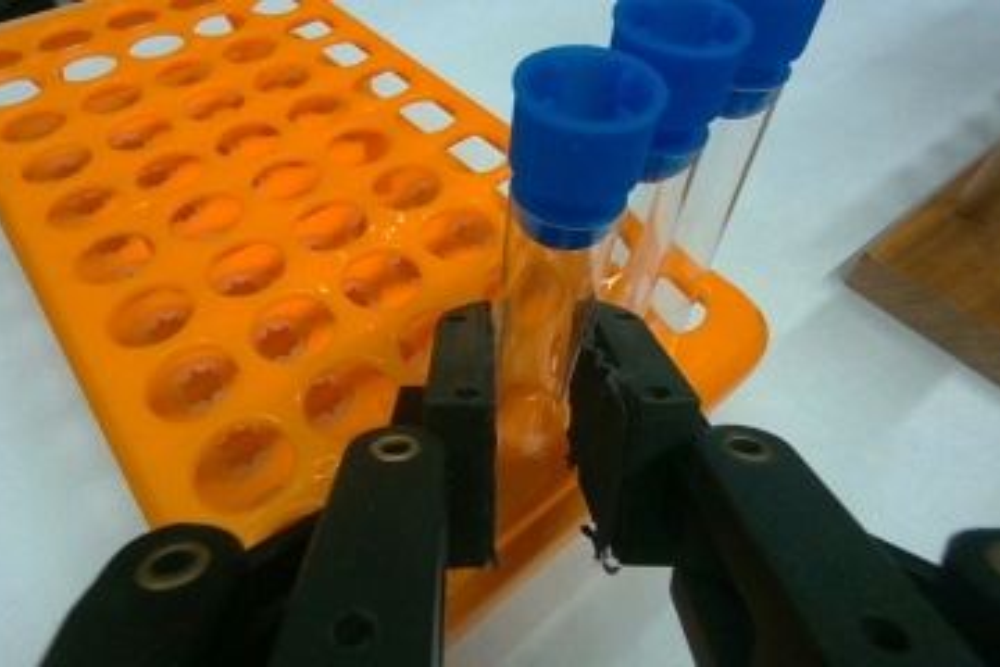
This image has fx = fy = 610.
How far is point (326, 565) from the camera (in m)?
0.054
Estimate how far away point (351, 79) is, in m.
0.186
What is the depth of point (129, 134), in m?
0.174
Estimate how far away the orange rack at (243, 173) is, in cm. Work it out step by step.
Physical size: about 12.2 cm
Opposite edges: (51, 319), (480, 108)
Apparent size = sqrt((480 - 51)^2 + (319 - 108)^2) = 478 px
Depth = focal length * physical size / apparent size = 610 * 12.2 / 478 = 15.6 cm
